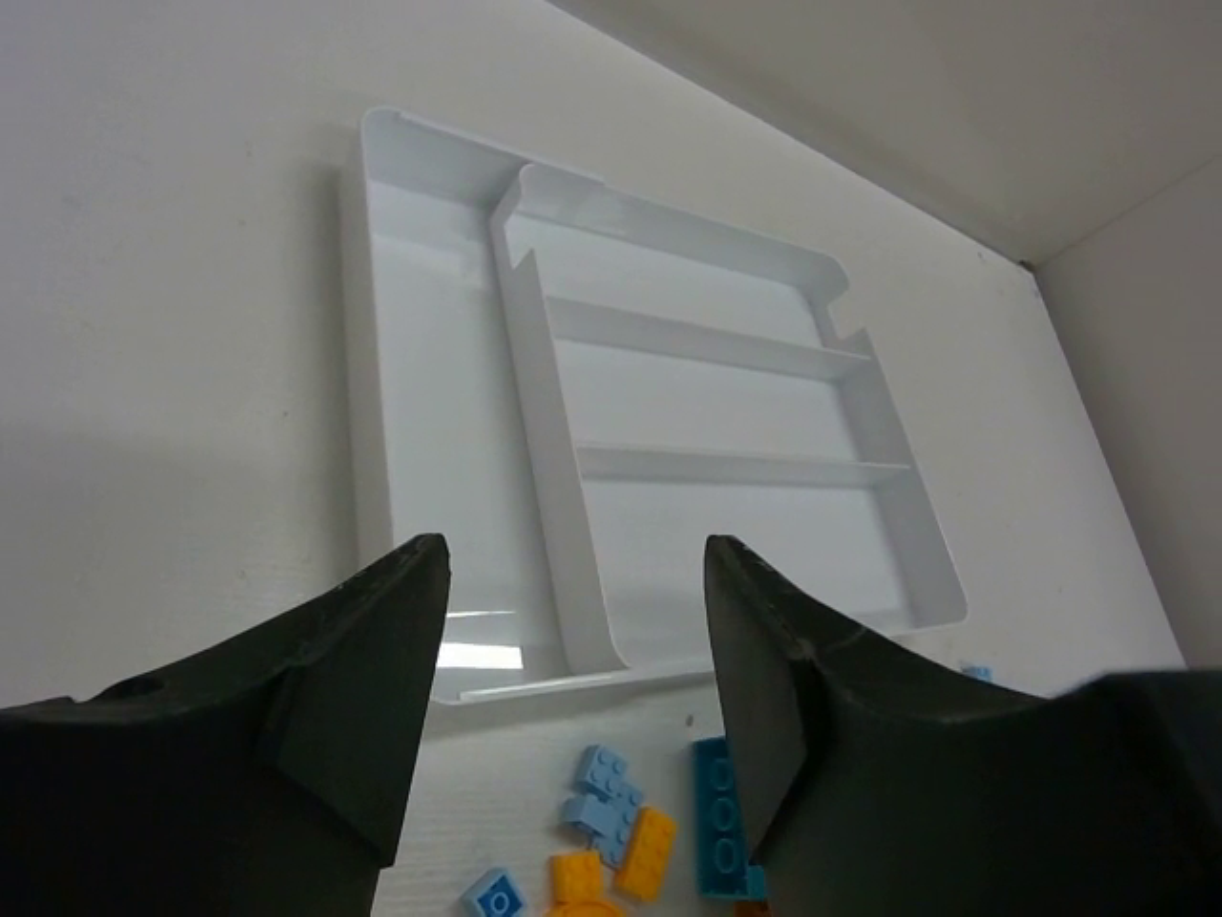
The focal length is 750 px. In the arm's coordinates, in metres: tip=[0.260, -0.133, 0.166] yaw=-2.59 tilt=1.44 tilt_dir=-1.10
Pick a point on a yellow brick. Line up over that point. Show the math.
Yellow brick: at (575, 870)
Spot straight below the gripper: (363, 708)
Gap right in the image: about 0.087 m
Gap up in the image: about -0.051 m
Image right, in the arm's axes = (cos(yaw), sin(yaw)) = (cos(-2.59), sin(-2.59)) = (-0.852, -0.524)
Image up, in the arm's axes = (-sin(yaw), cos(yaw)) = (0.524, -0.852)
Move = gap right * image right + gap up * image up = 0.087 * (-0.852, -0.524) + (-0.051) * (0.524, -0.852) = (-0.101, -0.002) m
Target = tip + move = (0.260, -0.133) + (-0.101, -0.002) = (0.159, -0.135) m
Length of the move = sqrt((-0.101)^2 + (-0.002)^2) = 0.101 m
Lined up before the move (within 0.02 m)? 0.101 >= 0.02, so no
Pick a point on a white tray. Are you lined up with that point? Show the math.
White tray: at (697, 402)
Spot straight below the gripper: (363, 708)
Gap right in the image: about 0.161 m
Gap up in the image: about 0.192 m
Image right, in the arm's axes = (cos(yaw), sin(yaw)) = (cos(-2.59), sin(-2.59)) = (-0.852, -0.524)
Image up, in the arm's axes = (-sin(yaw), cos(yaw)) = (0.524, -0.852)
Move = gap right * image right + gap up * image up = 0.161 * (-0.852, -0.524) + 0.192 * (0.524, -0.852) = (-0.037, -0.248) m
Target = tip + move = (0.260, -0.133) + (-0.037, -0.248) = (0.223, -0.381) m
Length of the move = sqrt((-0.037)^2 + (-0.248)^2) = 0.251 m
Lined up (within 0.02 m)? 0.251 >= 0.02, so no
